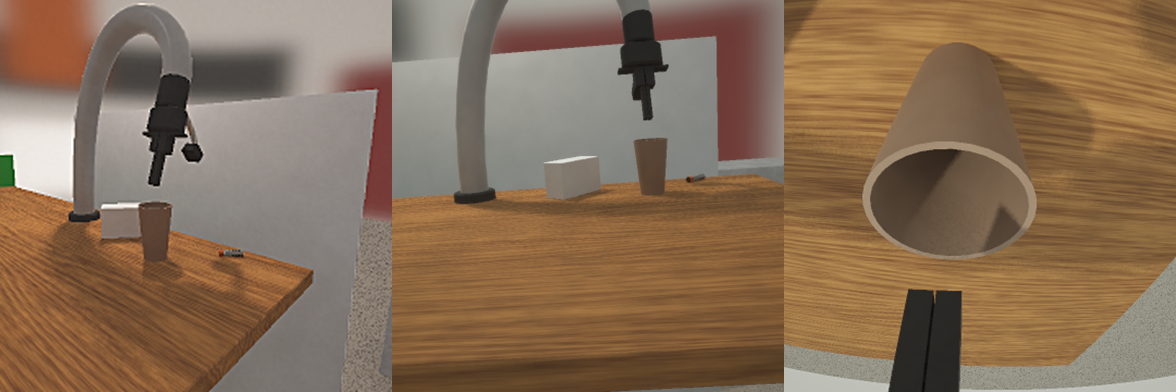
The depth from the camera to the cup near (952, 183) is 18.6 centimeters.
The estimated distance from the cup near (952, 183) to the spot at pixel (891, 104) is 8.0 centimeters.
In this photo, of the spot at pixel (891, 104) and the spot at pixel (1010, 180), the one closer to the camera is the spot at pixel (1010, 180).
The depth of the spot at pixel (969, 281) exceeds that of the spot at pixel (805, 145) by 14.2 centimeters.
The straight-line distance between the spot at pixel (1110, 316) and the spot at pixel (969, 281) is 23.2 centimeters.
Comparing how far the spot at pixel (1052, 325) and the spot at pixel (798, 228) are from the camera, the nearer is the spot at pixel (798, 228).
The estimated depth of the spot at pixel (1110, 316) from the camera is 47.6 centimeters.
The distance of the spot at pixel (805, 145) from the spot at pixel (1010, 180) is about 17.1 centimeters.
